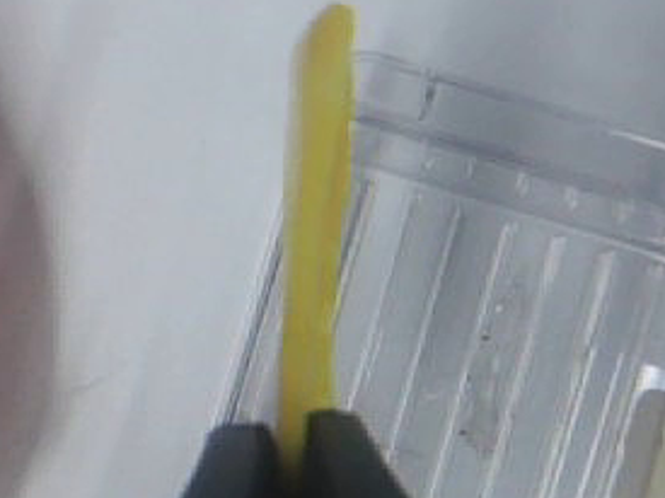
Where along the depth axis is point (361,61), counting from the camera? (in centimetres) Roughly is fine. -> 26
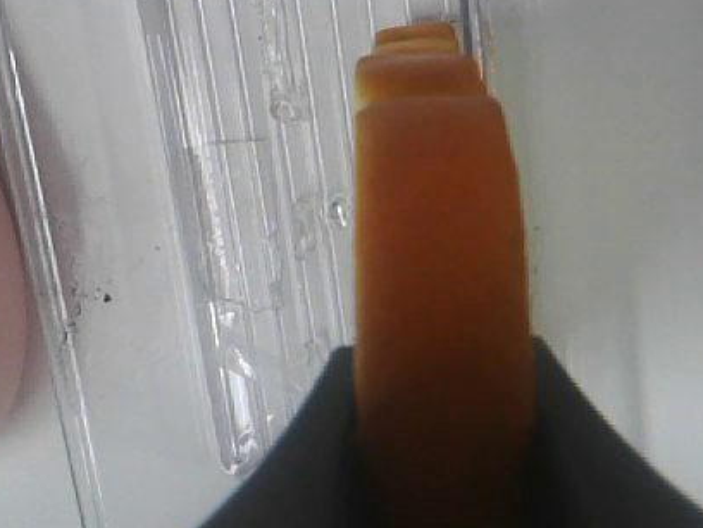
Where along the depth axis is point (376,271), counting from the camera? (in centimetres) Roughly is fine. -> 9
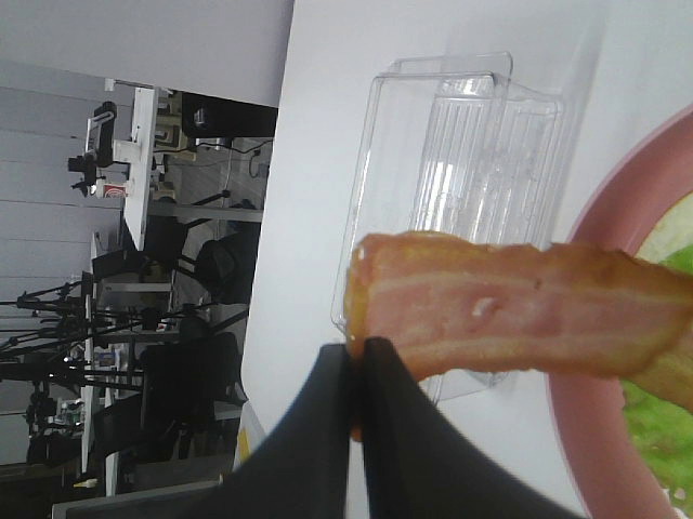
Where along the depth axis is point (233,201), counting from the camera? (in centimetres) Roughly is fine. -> 333
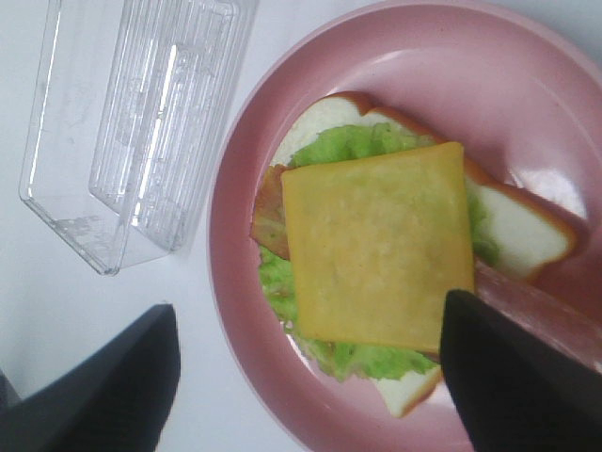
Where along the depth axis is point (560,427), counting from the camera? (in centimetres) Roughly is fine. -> 7
